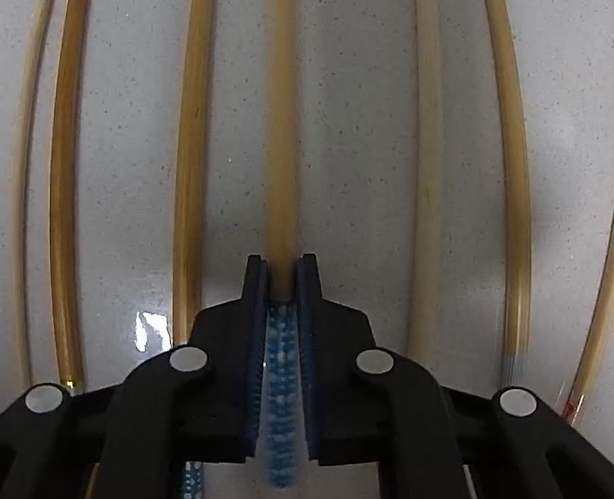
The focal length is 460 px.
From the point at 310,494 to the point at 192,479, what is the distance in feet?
0.127

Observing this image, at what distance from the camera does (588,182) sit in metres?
0.130

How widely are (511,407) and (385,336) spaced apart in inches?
2.51

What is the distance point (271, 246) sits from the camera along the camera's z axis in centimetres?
12.7

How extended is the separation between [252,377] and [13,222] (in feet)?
0.315

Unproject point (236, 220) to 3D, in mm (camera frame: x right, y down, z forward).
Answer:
(-20, -8, 126)

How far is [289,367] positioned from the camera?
0.126 metres

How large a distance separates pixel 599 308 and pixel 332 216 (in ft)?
0.328

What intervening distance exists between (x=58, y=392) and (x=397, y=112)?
109 mm

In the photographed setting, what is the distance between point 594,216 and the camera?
132mm

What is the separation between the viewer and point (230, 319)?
3.81 inches

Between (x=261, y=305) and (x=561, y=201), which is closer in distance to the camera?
(x=261, y=305)

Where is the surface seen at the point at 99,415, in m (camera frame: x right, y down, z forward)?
(-0.036, 0.032, 0.074)

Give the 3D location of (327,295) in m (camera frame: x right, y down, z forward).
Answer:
(0.006, 0.013, 0.131)

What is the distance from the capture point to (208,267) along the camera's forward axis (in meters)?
0.128

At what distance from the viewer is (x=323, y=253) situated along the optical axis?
0.129 m

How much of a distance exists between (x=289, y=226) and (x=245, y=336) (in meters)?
0.043

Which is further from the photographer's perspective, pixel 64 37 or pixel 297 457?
pixel 297 457

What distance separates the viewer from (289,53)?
120mm

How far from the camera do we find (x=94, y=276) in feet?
0.420

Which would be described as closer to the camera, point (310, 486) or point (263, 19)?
point (263, 19)
